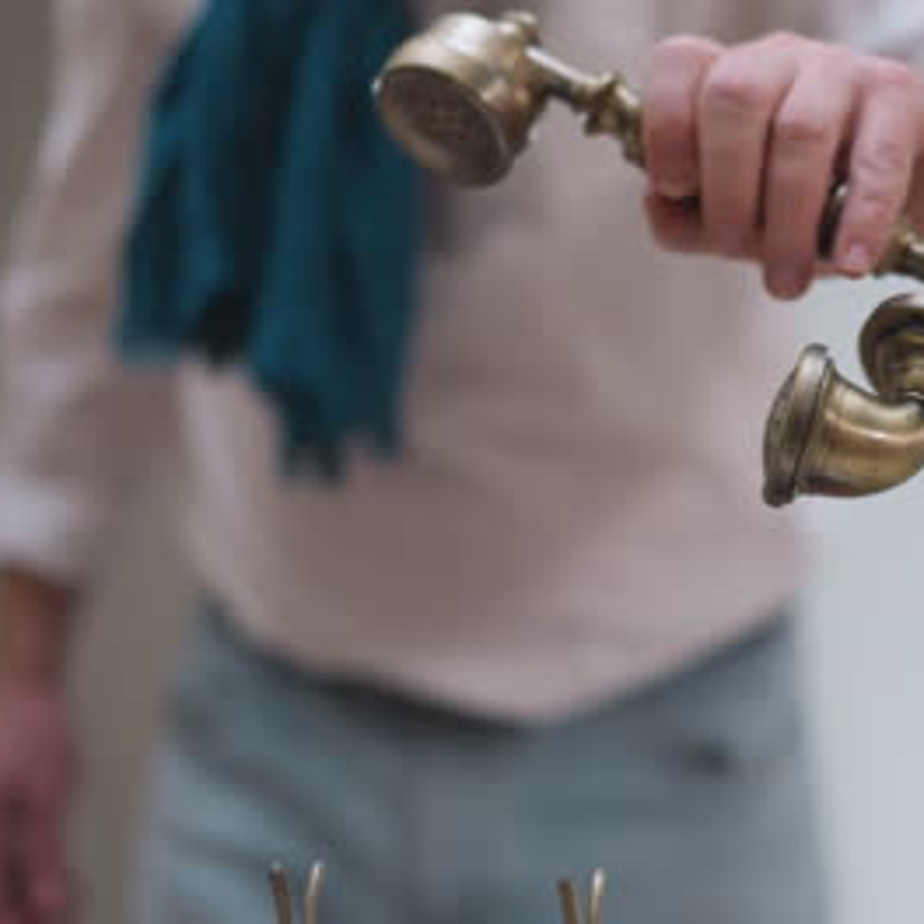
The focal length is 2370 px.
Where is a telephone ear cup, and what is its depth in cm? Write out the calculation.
Position in the image: (463, 96)
Endpoints: (425, 166), (509, 19)
Size in pixels = sqrt((509 - 425)**2 + (166 - 19)**2) = 169 px
Real size ~ 5.0 cm
Depth = focal length * real size / size in pixels = 2370 * 5.0 / 169 = 70.1 cm
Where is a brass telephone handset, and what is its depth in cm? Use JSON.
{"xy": [817, 407], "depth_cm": 61.1}
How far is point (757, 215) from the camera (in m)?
0.665
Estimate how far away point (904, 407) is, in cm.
62.4
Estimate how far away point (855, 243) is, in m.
0.640
